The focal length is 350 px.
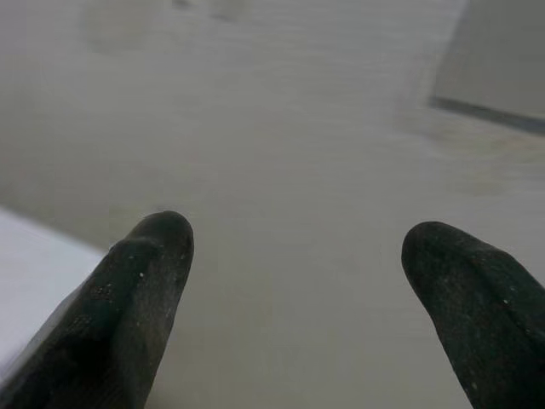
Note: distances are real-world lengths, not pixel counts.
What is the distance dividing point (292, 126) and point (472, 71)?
0.116 meters

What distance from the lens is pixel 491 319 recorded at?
2.56 inches

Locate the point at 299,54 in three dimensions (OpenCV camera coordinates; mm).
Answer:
(14, -98, 227)

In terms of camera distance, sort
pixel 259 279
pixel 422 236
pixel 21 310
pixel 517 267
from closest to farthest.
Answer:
pixel 517 267
pixel 422 236
pixel 21 310
pixel 259 279

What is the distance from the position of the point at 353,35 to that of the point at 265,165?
0.364ft

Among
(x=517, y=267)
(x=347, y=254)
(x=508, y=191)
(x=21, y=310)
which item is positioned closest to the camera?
(x=517, y=267)

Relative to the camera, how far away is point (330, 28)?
214mm

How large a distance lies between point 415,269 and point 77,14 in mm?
319

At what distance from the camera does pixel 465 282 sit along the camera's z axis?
7.4 centimetres

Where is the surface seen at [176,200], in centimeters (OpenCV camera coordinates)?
(-9.5, -0.1, 31.8)

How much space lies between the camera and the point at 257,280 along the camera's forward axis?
12.64 inches

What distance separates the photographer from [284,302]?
1.048 ft

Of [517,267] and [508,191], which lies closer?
[517,267]

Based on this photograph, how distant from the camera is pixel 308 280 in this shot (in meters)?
0.300

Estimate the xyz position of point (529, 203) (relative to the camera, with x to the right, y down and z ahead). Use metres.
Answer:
(0.155, 0.001, 0.211)

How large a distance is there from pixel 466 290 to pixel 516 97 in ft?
0.553

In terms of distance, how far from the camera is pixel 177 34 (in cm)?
25.3

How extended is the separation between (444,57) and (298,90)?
9.2 cm

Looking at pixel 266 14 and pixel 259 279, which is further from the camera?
pixel 259 279

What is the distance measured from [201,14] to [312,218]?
0.558 feet

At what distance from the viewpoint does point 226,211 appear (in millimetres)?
302

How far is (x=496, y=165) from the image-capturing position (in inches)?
8.26

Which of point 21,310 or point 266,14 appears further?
point 266,14
